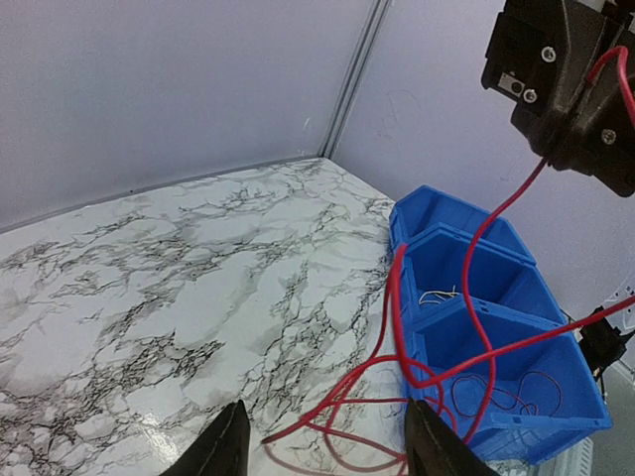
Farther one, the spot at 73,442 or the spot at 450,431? The spot at 73,442
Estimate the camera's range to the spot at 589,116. 66 millimetres
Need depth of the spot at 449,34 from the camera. 621 millimetres
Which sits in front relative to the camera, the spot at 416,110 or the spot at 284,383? The spot at 284,383
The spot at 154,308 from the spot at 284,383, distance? 170 millimetres
